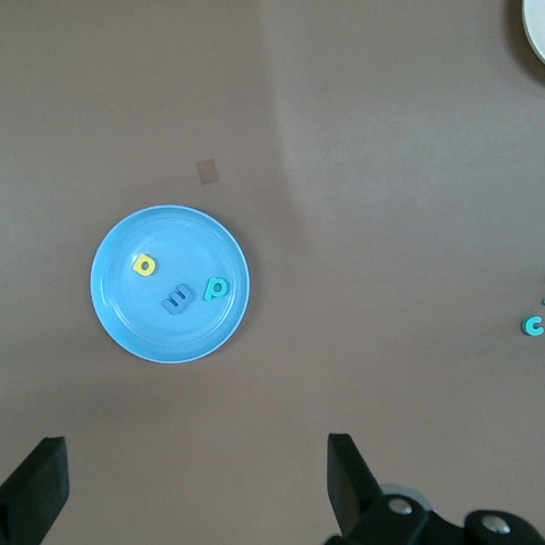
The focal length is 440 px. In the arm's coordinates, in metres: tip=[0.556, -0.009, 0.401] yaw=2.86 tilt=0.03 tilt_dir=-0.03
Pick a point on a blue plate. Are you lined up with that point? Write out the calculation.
Blue plate: at (169, 277)
Where the gripper would land: (228, 296)
Gap right in the picture ≈ -0.075 m
Gap up in the picture ≈ 0.024 m
Picture right, in the arm's axes = (cos(yaw), sin(yaw)) = (cos(2.86), sin(2.86)) = (-0.961, 0.278)
Picture up, in the arm's axes = (-sin(yaw), cos(yaw)) = (-0.278, -0.961)
Move = gap right × picture right + gap up × picture up = -0.075 × (-0.961, 0.278) + 0.024 × (-0.278, -0.961) = (0.065, -0.044) m
Target = tip + move = (0.556, -0.009) + (0.065, -0.044) = (0.621, -0.053) m
Length of the move = √(0.065² + (-0.044)²) = 0.078 m
Lined up (within 0.02 m)? 0.078 ≥ 0.02, so no
